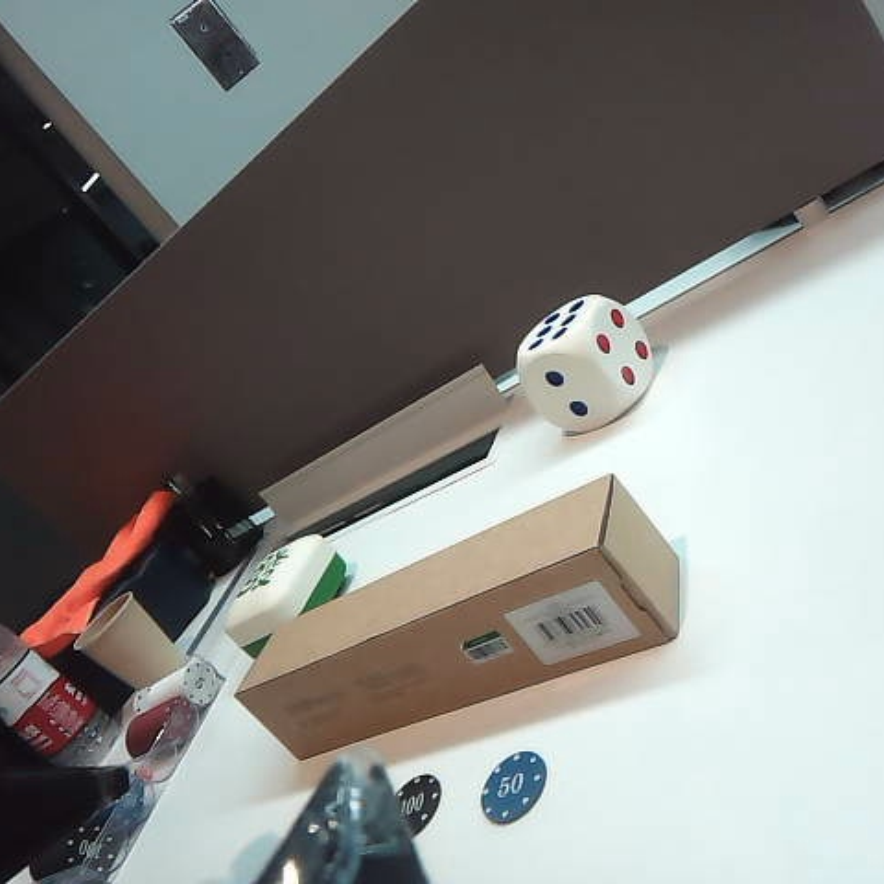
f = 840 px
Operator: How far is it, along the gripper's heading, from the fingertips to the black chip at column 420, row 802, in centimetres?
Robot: 22.0 centimetres
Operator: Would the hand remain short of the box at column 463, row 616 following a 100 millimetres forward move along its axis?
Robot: yep
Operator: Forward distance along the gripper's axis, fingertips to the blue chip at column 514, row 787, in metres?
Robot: 0.200 metres
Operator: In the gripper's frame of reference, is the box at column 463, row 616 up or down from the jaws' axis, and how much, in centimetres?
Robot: down 23.7 centimetres
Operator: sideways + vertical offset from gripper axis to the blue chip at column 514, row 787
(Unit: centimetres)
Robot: right 4.3 centimetres / down 27.8 centimetres
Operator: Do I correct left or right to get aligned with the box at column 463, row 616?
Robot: right
